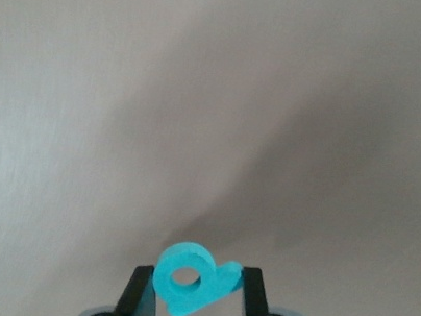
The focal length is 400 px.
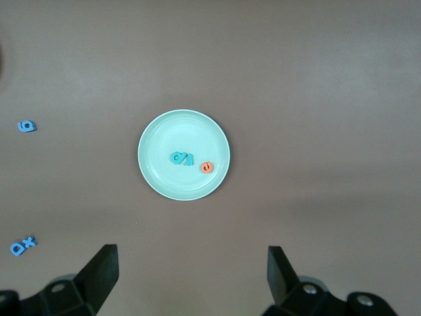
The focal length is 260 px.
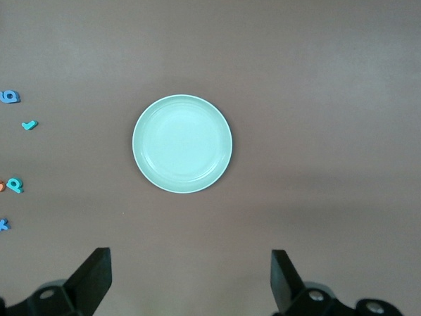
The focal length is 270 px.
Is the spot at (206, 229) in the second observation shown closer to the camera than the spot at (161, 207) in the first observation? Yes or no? no
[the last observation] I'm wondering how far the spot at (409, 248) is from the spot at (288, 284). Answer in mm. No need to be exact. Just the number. 681
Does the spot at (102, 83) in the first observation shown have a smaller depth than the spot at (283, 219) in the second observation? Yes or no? yes
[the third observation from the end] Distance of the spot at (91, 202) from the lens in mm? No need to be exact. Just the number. 190
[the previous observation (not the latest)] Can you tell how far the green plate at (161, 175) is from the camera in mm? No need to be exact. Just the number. 574
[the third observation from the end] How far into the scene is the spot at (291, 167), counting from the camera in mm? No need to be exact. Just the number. 198
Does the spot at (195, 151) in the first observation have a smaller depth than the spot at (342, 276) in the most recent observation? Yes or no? yes
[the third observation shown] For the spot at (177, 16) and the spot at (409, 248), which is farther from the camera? spot at (409, 248)
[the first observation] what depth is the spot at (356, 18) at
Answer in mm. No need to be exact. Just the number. 192
